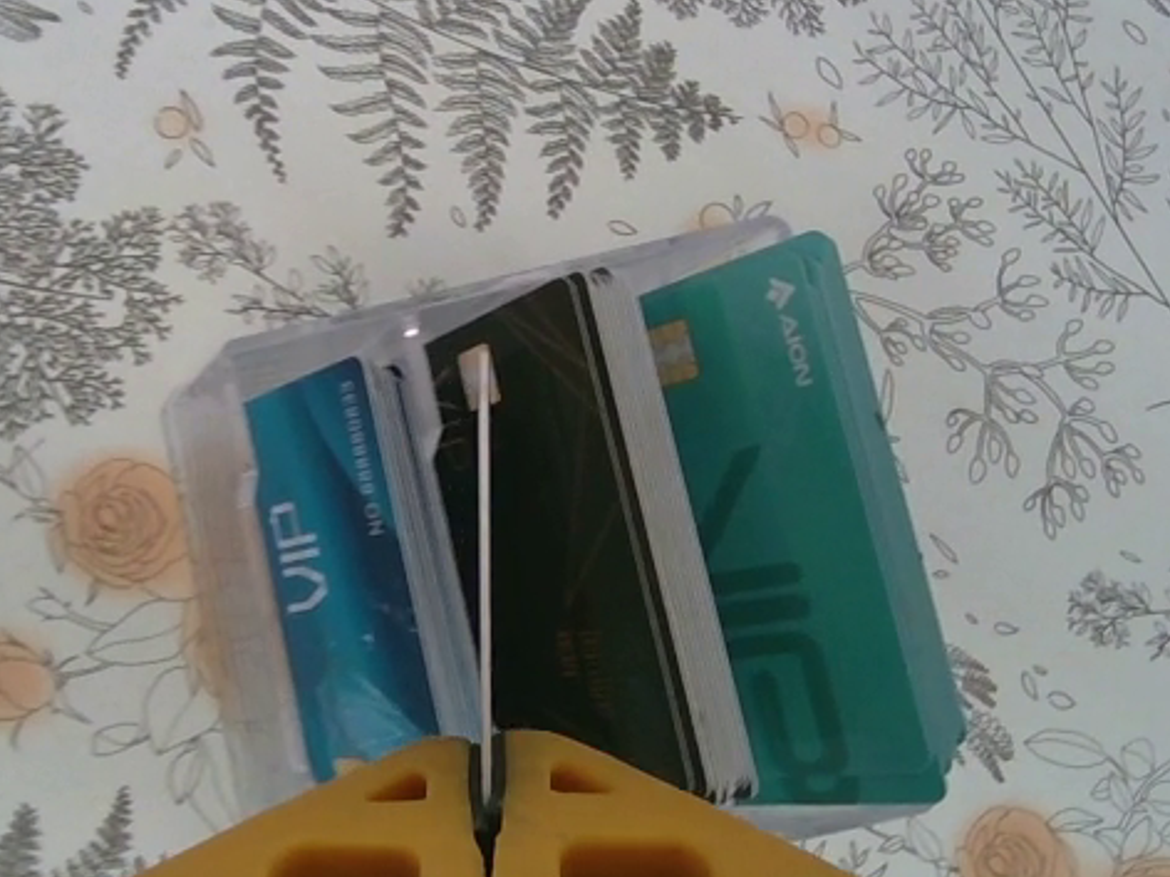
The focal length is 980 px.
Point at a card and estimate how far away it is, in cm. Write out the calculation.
Location: (588, 670)
Opposite edges: (458, 574), (646, 529)
Apparent span = √((646 − 458)² + (574 − 529)²) = 193 px
True span ≈ 3.3 cm
Distance = focal length × true span ÷ apparent span = 980 × 3.3 ÷ 193 = 16.8 cm
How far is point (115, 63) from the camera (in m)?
0.221
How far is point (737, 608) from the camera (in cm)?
16.9
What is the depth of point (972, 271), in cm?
24.4
